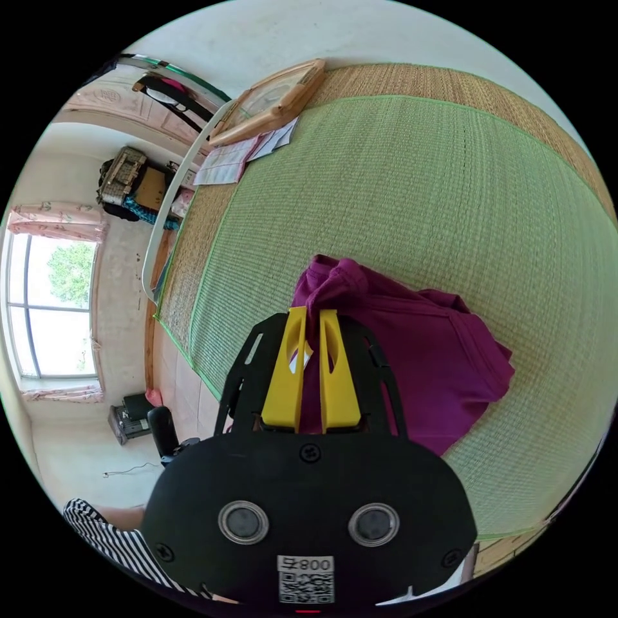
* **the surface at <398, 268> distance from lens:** 0.225 m.
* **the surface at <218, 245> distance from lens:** 0.423 m.
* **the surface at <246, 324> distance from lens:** 0.353 m.
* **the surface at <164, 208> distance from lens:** 0.496 m.
